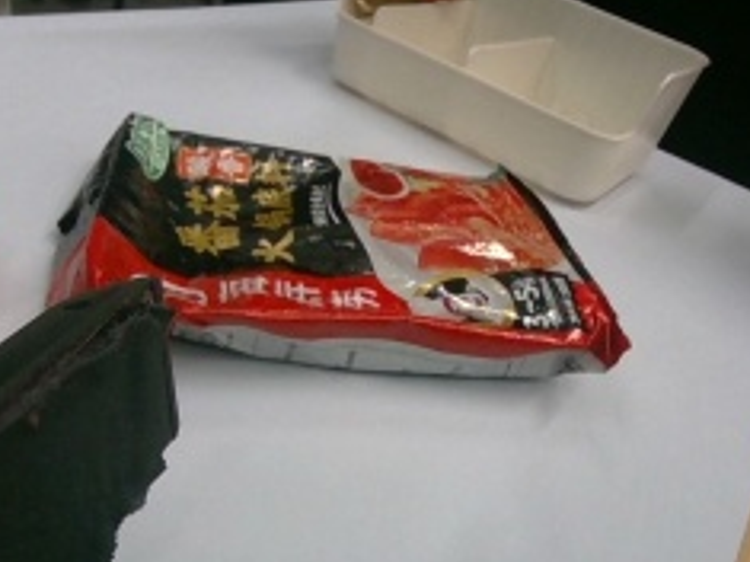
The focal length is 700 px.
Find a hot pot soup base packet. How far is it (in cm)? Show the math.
Location: (349, 263)
Endpoints: (64, 215), (607, 301)
Size in the image = √((607 − 64)² + (301 − 215)²) = 550 px
Real size ≈ 21.4 cm
Distance = focal length × real size / size in the image = 700 × 21.4 / 550 = 27.2 cm
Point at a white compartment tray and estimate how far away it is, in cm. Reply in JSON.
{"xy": [540, 81], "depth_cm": 53.5}
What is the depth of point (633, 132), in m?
0.411
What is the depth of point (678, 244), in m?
0.434
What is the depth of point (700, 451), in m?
0.277
